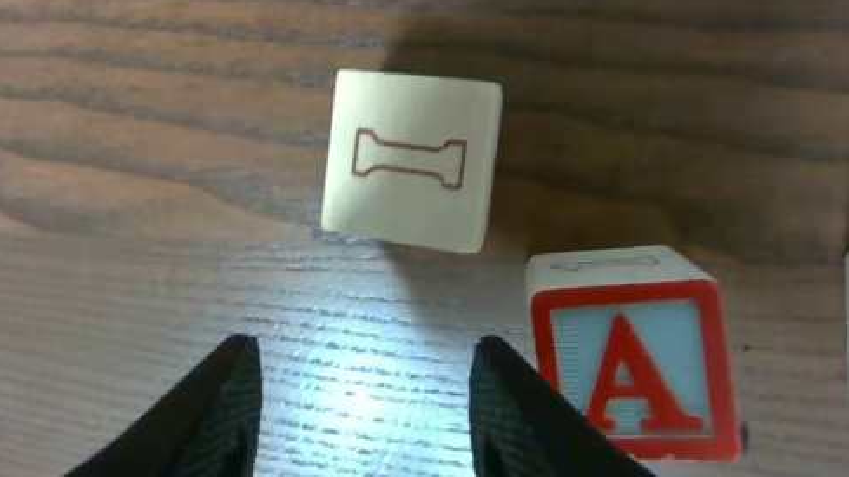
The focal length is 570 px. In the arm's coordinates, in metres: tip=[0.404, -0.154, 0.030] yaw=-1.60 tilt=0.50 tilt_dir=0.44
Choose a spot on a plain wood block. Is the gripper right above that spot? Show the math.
Plain wood block: pixel (415, 122)
Where the gripper would land: (395, 306)
Error right in the image ≈ 0.009 m
Error up in the image ≈ 0.041 m
Image right, in the arm's axes = (cos(yaw), sin(yaw)) = (cos(-1.60), sin(-1.60)) = (-0.029, -1.000)
Image up, in the arm's axes = (-sin(yaw), cos(yaw)) = (1.000, -0.029)
Move = error right × image right + error up × image up = 0.009 × (-0.029, -1.000) + 0.041 × (1.000, -0.029) = (0.041, -0.010) m
Goal = tip + move = (0.404, -0.154) + (0.041, -0.010) = (0.445, -0.164) m
Distance to move = √(0.041² + (-0.010)²) = 0.042 m
Lined up (within 0.02 m)? 0.042 ≥ 0.02, so no
